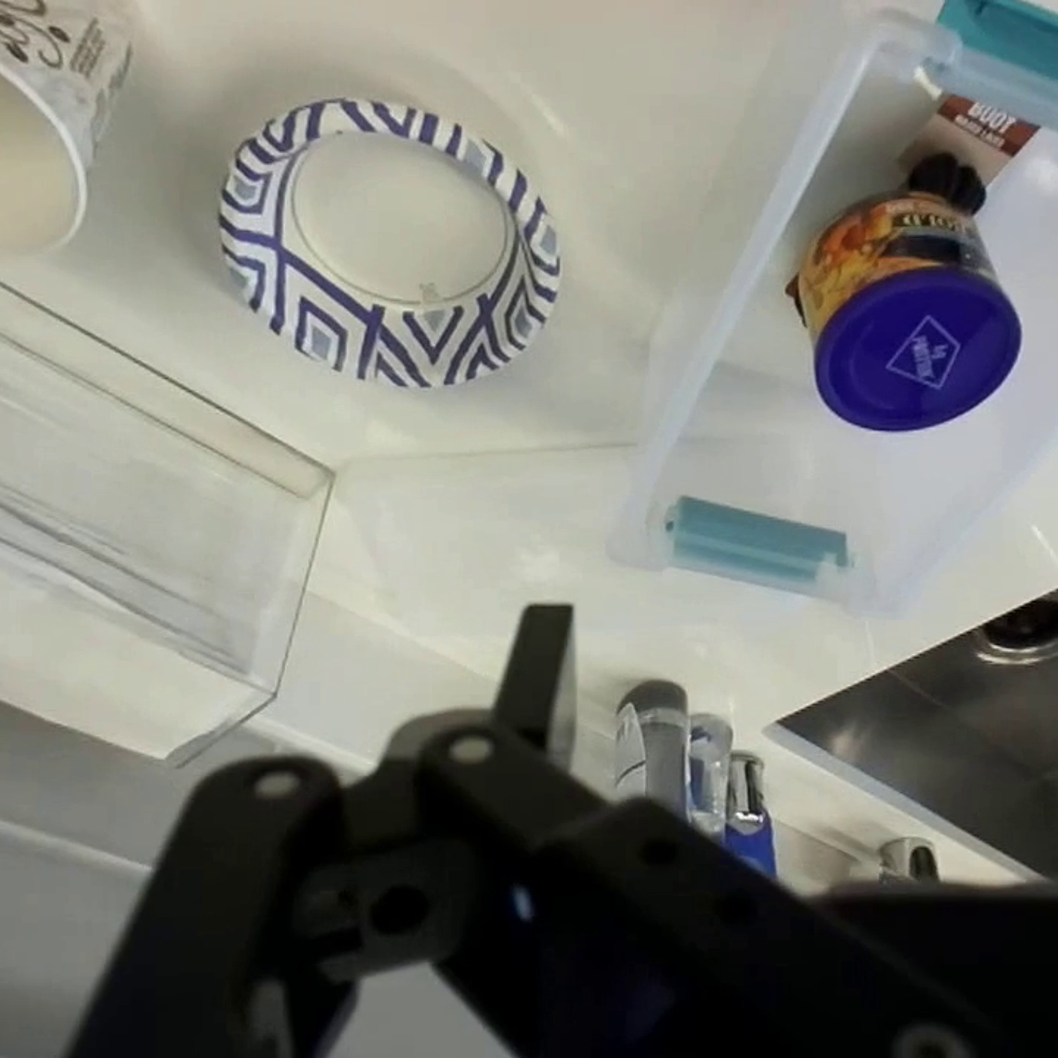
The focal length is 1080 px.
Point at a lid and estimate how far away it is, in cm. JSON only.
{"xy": [914, 357], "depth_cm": 44.9}
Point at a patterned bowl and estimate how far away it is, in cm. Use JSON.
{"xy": [423, 328], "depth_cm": 53.9}
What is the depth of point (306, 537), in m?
0.642
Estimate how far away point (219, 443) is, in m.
0.620
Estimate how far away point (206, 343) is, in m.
0.569
